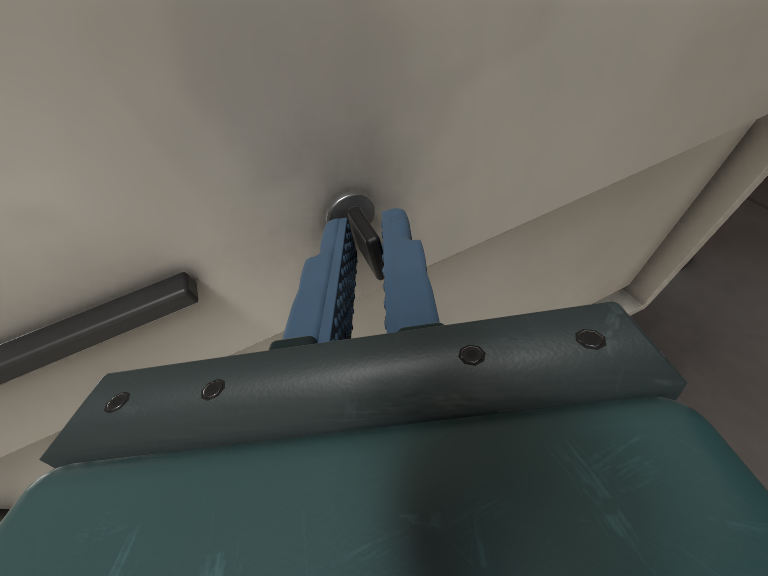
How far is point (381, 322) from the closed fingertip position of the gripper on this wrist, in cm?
15.6

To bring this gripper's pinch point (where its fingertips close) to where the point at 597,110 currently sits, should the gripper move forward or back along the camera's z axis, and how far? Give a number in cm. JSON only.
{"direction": "forward", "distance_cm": 2.7}

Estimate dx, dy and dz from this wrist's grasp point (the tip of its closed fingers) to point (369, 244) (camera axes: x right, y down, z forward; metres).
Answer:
(0.001, 0.008, -0.025)

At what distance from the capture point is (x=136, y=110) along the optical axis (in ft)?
0.318

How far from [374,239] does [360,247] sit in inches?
0.95

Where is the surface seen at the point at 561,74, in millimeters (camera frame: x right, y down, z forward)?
(81, -98, 151)

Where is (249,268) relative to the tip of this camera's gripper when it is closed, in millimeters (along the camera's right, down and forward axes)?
(-56, 16, 4)

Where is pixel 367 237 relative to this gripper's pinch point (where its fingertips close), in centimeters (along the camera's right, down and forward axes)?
(0.0, 0.6, -2.4)

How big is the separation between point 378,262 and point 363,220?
0.018 m

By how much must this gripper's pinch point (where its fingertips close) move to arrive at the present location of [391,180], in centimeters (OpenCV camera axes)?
(1.0, -2.5, 0.3)

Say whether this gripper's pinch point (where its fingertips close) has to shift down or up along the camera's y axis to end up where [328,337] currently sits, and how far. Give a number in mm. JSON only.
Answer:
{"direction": "down", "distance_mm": 38}

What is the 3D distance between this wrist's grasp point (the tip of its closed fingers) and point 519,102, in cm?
9.2

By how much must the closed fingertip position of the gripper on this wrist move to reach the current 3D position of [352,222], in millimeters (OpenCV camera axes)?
(-6, -2, -15)

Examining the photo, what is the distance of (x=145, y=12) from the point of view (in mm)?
84

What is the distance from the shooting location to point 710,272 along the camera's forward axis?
54.2 cm

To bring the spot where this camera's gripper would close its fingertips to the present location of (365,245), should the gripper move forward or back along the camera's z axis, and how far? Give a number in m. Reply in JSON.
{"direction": "back", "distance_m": 0.021}

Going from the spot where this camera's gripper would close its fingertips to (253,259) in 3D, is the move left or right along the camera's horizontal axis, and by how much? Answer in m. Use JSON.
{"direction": "left", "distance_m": 0.053}

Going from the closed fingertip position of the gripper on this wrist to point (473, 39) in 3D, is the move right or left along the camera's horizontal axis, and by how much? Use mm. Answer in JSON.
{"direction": "right", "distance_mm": 40}

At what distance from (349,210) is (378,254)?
2.3 cm

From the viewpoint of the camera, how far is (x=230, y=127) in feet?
0.361
